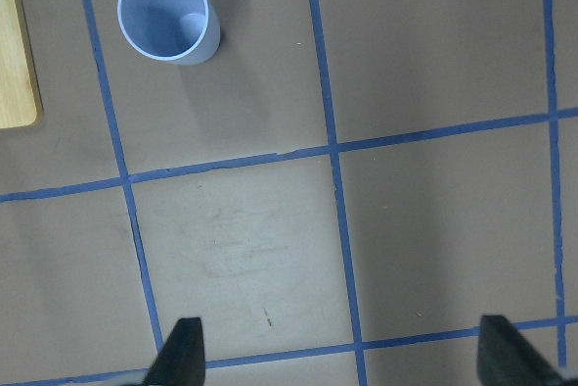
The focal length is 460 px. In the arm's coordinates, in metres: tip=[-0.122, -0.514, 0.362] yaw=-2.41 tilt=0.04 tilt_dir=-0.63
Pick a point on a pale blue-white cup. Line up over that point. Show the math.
Pale blue-white cup: pixel (167, 16)
Spot straight below the gripper: (328, 195)
Gap right in the image ~ -0.163 m
Gap up in the image ~ 0.189 m
Image right, in the arm's axes = (cos(yaw), sin(yaw)) = (cos(-2.41), sin(-2.41)) = (-0.744, -0.668)
Image up, in the arm's axes = (-sin(yaw), cos(yaw)) = (0.668, -0.744)
Move = gap right * image right + gap up * image up = -0.163 * (-0.744, -0.668) + 0.189 * (0.668, -0.744) = (0.248, -0.032) m
Goal = tip + move = (-0.122, -0.514) + (0.248, -0.032) = (0.126, -0.546) m
Length of the move = sqrt(0.248**2 + (-0.032)**2) = 0.250 m
Lined up to begin with (within 0.02 m)? 0.250 >= 0.02, so no
